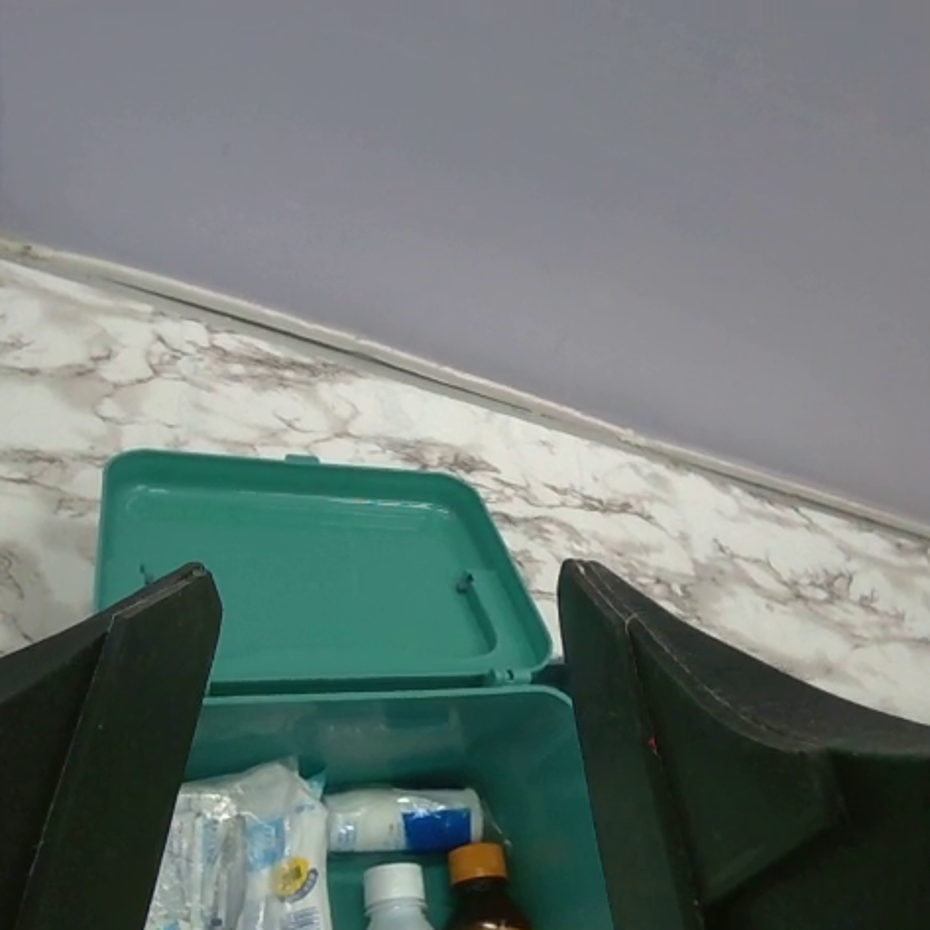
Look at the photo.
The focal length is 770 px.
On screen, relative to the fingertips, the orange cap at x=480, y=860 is lower.
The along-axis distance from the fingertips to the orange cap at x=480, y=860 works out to 1.9 cm.
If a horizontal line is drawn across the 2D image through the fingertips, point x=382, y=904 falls below it.
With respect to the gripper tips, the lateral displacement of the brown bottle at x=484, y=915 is 3.6 cm right.
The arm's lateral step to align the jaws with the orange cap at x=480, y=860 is 3.6 cm right.
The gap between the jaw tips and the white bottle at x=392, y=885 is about 27.3 cm.
